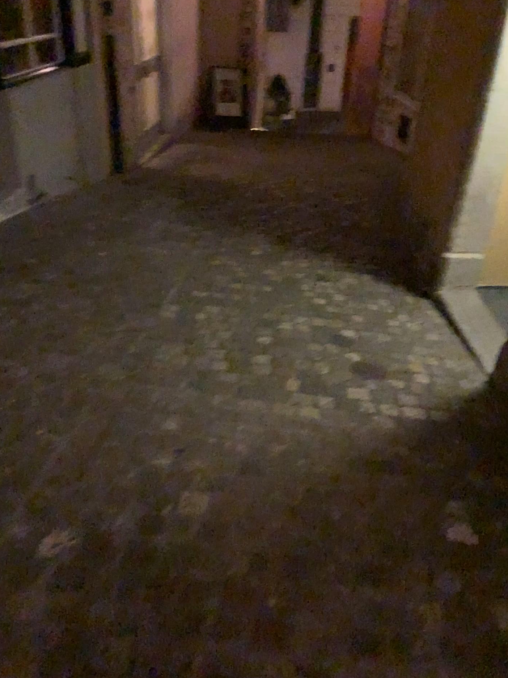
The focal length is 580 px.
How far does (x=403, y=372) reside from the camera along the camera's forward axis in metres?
2.72

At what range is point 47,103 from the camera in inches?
177

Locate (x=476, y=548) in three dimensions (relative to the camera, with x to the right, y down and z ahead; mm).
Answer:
(640, 603, 1666)

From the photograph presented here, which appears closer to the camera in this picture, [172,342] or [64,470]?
[64,470]

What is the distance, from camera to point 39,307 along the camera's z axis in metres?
2.97

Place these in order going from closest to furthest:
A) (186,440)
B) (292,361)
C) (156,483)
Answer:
(156,483) → (186,440) → (292,361)

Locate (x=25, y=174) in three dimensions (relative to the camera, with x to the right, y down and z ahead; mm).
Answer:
(-1781, -1288, 4488)

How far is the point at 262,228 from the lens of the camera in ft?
15.7

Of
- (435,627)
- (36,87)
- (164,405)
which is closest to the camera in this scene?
(435,627)

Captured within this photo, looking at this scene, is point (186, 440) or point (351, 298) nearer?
point (186, 440)

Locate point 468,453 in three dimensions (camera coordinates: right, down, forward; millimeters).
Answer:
(776, 415, 2091)

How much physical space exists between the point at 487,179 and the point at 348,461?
79.4 inches

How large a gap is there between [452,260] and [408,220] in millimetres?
793

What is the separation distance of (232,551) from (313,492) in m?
0.39

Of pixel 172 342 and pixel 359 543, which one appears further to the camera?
pixel 172 342

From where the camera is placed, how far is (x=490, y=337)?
9.87 ft

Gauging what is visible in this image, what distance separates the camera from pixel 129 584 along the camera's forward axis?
151cm

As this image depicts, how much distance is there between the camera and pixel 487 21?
297cm

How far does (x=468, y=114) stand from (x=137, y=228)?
2.51 meters

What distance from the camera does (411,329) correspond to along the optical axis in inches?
126

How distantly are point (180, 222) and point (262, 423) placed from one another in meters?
2.93

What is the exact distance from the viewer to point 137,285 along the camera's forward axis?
133 inches

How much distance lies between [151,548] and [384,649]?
65cm
